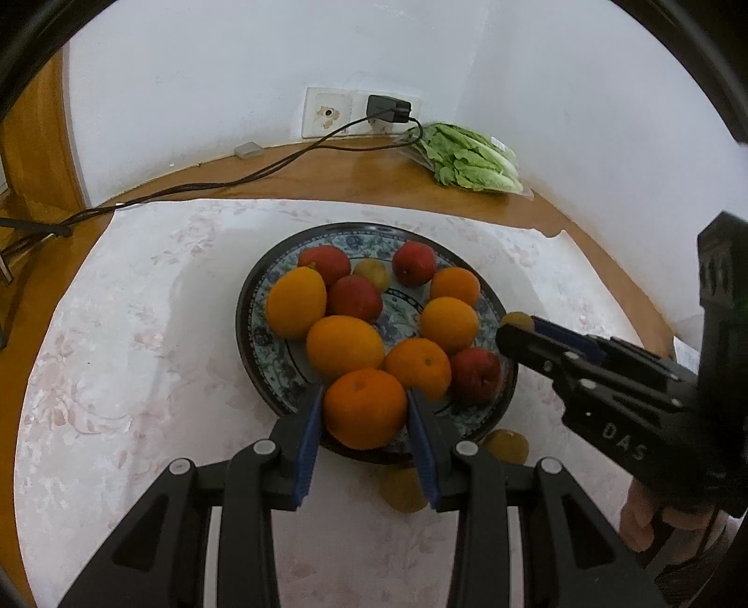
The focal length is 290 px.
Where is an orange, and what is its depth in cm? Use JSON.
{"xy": [365, 408], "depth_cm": 10.4}
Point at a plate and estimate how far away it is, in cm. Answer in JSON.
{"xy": [254, 356], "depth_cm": 13.4}
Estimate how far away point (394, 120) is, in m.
0.38
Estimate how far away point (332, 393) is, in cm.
11.2
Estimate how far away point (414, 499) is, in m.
0.10
